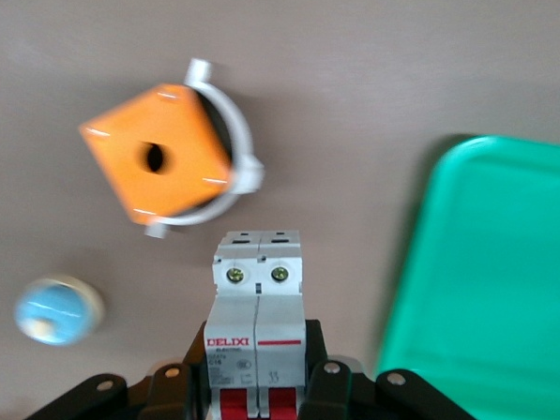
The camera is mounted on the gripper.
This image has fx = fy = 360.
Q: From the camera's point of view, is pixel <269, 54> or pixel <130, 117> farther away?
A: pixel <269, 54>
Q: Give a pixel on the breaker, and its distance along the optical axis in mm.
A: <258, 318>, 136mm
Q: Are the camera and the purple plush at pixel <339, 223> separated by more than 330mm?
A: purple plush not found
Q: Please give distance of pixel <164, 391> from pixel <408, 174>.
A: about 258mm
